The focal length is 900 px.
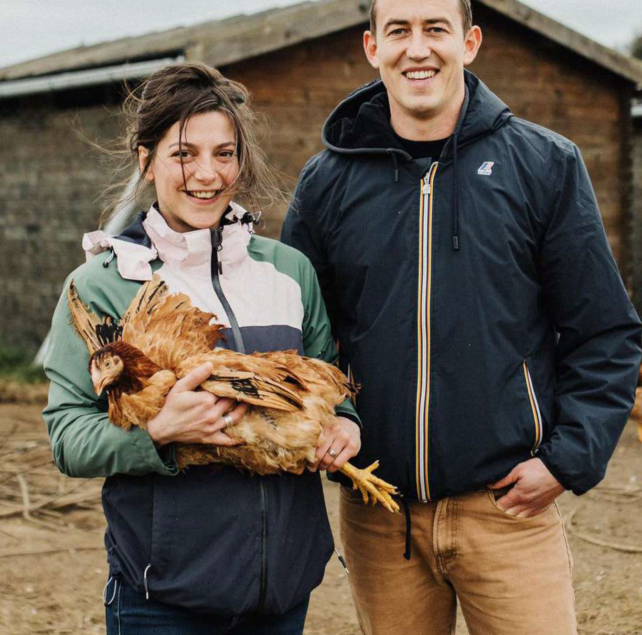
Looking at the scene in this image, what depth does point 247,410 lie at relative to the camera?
2.01 m

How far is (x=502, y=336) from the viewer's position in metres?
2.32

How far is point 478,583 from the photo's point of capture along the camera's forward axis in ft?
7.79

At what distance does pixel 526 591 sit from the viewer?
232cm

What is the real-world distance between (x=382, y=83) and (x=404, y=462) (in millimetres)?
1123

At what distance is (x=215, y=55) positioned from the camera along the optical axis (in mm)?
7364

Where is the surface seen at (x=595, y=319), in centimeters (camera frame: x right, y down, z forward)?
(72, 0, 235)

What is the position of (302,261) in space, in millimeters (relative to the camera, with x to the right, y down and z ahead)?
(-48, -145, 2311)

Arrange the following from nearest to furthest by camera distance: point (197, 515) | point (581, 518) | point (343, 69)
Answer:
point (197, 515)
point (581, 518)
point (343, 69)

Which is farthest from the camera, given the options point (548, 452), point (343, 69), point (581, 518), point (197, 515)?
point (343, 69)

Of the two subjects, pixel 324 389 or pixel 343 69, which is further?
pixel 343 69

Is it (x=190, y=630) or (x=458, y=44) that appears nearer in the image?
(x=190, y=630)

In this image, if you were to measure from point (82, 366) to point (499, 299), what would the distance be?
3.48ft

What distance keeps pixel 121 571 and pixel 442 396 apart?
0.90 metres

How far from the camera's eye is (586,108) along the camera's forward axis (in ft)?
31.4

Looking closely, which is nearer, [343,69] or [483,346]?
[483,346]

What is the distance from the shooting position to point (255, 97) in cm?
787

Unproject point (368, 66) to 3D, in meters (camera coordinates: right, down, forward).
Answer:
(0.45, -2.38, 8.51)

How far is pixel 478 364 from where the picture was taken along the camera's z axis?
2295 mm

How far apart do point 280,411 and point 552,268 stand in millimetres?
849

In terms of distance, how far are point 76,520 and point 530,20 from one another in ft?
20.8

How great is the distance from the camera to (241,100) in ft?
7.52

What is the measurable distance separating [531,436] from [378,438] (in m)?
0.40
